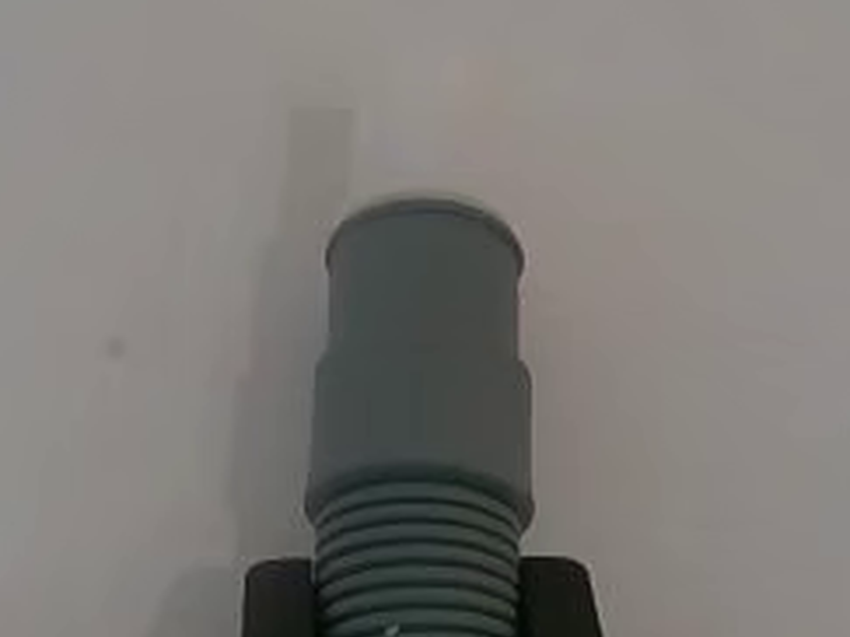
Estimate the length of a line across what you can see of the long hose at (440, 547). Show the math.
Actual size ≈ 2.3 cm
Edges: (317, 552), (520, 544)
Size in the image = √((520 - 317)² + (552 - 544)²) = 203 px
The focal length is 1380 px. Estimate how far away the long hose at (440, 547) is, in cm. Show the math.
Depth = focal length · actual size / size in the image = 1380 · 2.3 / 203 = 15.6 cm
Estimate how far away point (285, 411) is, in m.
0.16
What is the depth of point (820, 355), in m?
0.17
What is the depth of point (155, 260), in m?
0.17
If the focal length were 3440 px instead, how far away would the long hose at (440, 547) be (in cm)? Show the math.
Depth = focal length · actual size / size in the image = 3440 · 2.3 / 203 = 39.0 cm
